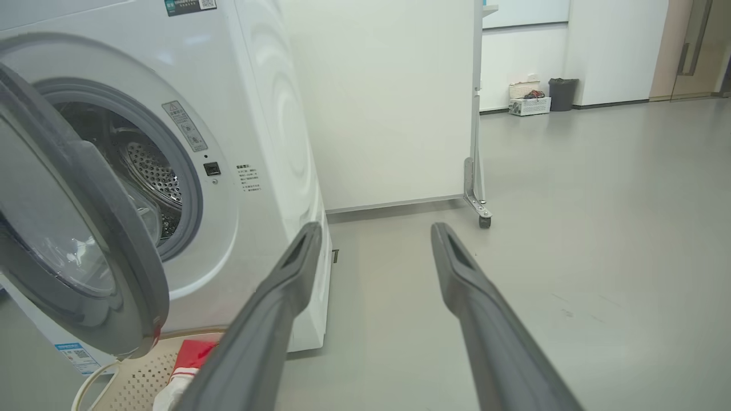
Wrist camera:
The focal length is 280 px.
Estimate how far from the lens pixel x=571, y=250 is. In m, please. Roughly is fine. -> 0.89 m
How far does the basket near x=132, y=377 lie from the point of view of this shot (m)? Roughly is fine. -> 0.57 m
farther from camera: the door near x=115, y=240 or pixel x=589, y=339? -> Pixel x=589, y=339
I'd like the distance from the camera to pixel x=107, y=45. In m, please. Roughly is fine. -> 0.37 m
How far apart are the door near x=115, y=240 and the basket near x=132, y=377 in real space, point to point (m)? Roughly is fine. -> 0.47 m
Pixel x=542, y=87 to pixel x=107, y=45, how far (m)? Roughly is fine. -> 3.99 m
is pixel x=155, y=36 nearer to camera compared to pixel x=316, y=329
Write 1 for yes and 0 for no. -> 1
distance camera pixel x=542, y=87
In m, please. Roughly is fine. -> 3.21 m
